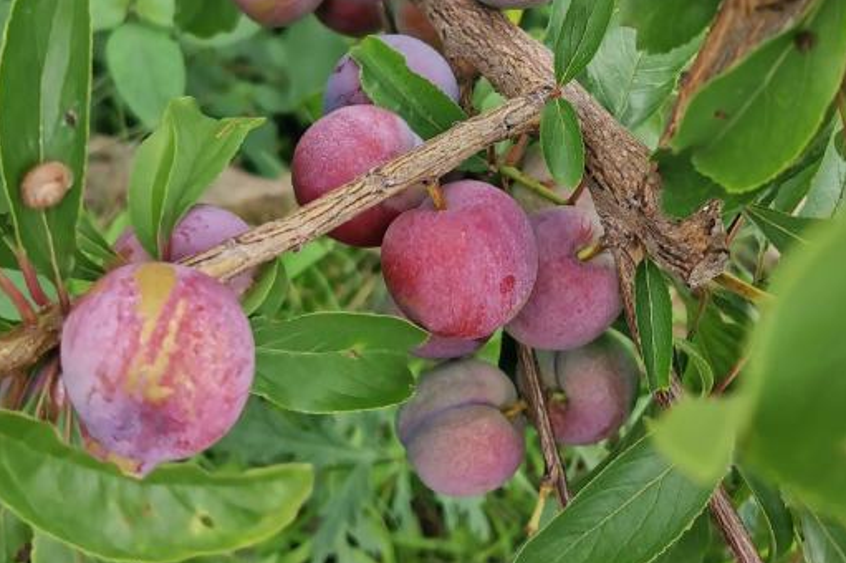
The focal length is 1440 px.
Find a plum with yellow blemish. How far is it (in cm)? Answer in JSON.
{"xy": [158, 361], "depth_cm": 24.9}
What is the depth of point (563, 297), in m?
0.354
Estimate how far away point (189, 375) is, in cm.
25.4
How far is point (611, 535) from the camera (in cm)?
31.9
